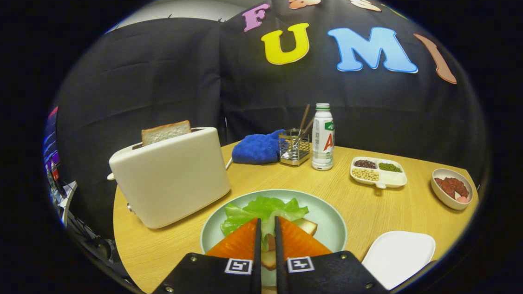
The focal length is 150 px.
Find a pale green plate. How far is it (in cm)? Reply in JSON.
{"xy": [333, 223], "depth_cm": 19.7}
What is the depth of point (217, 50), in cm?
84.9
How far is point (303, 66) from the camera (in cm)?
56.6
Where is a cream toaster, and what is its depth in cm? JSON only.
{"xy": [170, 176], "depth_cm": 21.4}
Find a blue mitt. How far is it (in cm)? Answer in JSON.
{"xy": [258, 148], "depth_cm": 48.4}
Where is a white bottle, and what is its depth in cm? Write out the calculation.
Position in the image: (323, 137)
Edge pixels: (311, 136), (334, 136)
Size in the image = 334 − 311 = 23 px
Actual size ≈ 6.1 cm
Distance = focal length × actual size ÷ size in the image = 150 × 6.1 ÷ 23 = 39.8 cm
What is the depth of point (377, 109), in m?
0.439
